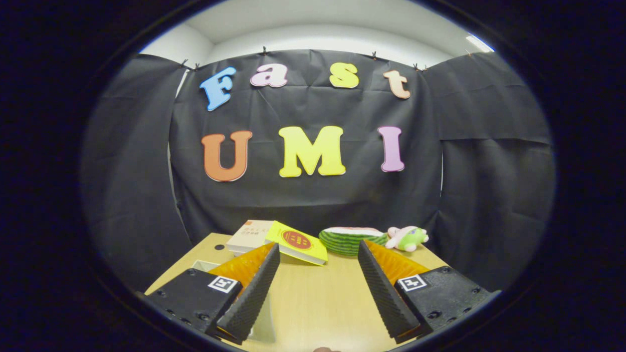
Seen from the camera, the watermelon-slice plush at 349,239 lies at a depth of 59.4cm.
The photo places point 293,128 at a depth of 87.7cm.
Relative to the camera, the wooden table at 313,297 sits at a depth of 38.1cm.
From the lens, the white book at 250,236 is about 60.9cm away.
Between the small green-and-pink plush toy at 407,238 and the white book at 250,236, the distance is 67.8cm.
